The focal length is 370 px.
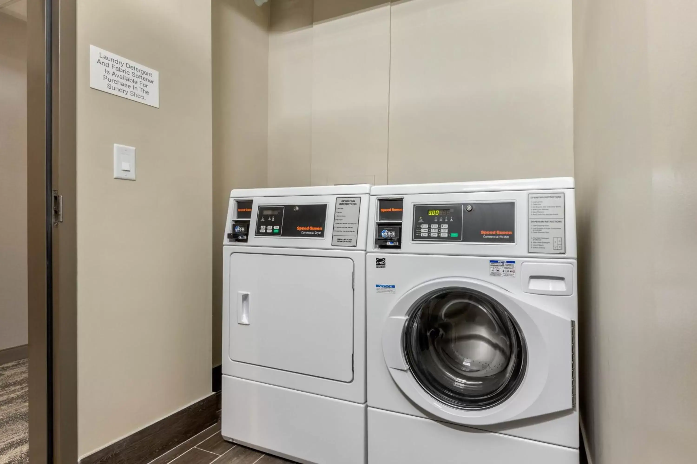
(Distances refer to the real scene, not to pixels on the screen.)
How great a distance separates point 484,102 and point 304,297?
1.37m

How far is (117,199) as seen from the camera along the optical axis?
1.37 metres

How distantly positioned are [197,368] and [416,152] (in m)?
1.57

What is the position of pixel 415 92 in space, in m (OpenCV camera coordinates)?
(0.38, -0.79, 2.09)

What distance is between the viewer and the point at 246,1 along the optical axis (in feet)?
7.44

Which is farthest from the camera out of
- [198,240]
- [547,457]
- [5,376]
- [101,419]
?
[5,376]

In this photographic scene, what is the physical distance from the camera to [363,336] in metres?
1.33

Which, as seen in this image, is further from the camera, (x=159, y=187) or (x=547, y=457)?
(x=159, y=187)

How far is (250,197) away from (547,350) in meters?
1.24

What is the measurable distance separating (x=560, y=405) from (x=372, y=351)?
587 mm

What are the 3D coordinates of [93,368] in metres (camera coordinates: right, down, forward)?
(-0.89, 0.48, 1.30)

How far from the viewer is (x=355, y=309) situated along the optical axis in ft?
4.43

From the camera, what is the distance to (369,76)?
2.20m

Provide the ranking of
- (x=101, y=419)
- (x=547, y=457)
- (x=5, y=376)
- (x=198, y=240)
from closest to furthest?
(x=547, y=457) < (x=101, y=419) < (x=198, y=240) < (x=5, y=376)

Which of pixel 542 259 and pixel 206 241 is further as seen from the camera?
pixel 206 241

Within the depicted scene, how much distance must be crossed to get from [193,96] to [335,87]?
3.03ft

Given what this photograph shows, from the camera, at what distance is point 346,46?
226 cm

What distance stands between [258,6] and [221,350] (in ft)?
6.91

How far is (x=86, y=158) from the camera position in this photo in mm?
1278

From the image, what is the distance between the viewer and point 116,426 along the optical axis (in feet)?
4.47

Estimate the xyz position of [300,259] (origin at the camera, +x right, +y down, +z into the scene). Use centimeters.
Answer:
(-19, 11, 146)

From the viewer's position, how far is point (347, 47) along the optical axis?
7.40 feet

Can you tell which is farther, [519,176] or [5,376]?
[5,376]
